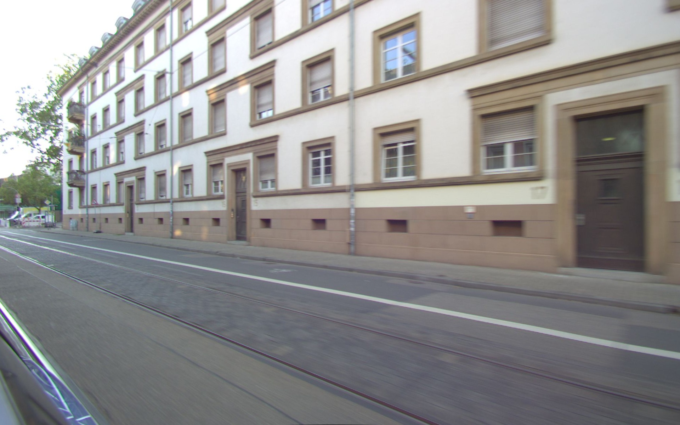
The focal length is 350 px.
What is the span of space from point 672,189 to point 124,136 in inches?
1226

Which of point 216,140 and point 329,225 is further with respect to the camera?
point 216,140

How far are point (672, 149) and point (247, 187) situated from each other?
16010 mm

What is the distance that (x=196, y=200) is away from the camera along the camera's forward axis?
778 inches

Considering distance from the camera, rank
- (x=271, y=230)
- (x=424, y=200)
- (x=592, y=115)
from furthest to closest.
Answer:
(x=271, y=230), (x=424, y=200), (x=592, y=115)

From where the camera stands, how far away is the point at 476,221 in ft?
31.7

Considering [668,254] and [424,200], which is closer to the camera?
[668,254]

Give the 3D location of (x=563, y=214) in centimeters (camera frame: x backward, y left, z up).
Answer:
(-829, -538, -6)

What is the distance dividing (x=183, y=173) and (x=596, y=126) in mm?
20017

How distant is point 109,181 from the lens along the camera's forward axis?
97.1 ft

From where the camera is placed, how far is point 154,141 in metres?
23.7

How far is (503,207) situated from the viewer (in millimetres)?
9194

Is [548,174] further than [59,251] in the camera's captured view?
No

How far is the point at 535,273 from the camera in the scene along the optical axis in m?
8.53

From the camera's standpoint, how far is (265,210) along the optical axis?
51.8ft

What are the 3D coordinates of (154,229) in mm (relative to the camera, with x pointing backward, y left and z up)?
(-23571, 12004, -1183)

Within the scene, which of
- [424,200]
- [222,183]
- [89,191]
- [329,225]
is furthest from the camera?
[89,191]

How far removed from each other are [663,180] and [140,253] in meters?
17.4

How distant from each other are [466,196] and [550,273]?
9.05ft

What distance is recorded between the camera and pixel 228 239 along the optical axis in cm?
1768

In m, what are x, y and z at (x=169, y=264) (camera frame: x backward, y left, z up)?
(-11.40, 5.35, -1.68)

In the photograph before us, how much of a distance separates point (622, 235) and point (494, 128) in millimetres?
3788

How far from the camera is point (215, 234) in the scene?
731 inches
